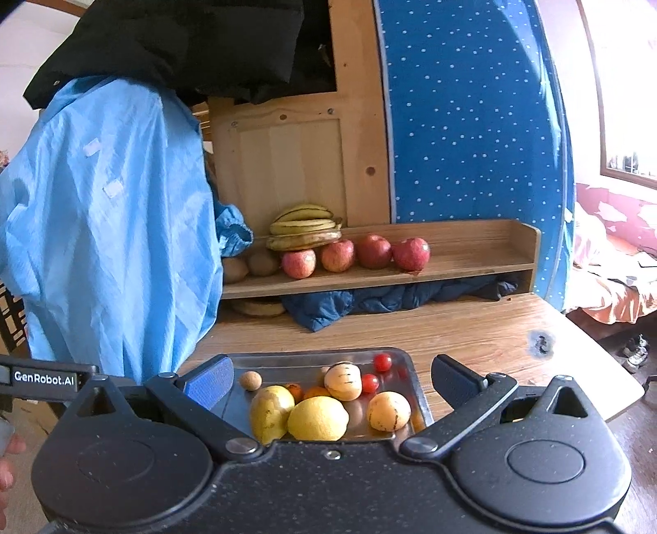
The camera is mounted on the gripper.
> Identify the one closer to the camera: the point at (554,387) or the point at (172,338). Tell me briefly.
The point at (554,387) is closest.
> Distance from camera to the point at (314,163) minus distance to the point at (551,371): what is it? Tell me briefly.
22.9 centimetres.
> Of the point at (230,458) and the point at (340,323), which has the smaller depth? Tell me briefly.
It's the point at (230,458).
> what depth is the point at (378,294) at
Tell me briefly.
About 56.2 centimetres from the camera.
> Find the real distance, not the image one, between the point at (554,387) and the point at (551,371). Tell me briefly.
Roughly 38.2 centimetres.
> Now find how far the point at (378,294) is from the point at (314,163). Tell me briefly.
Somewhere around 28.4 centimetres.
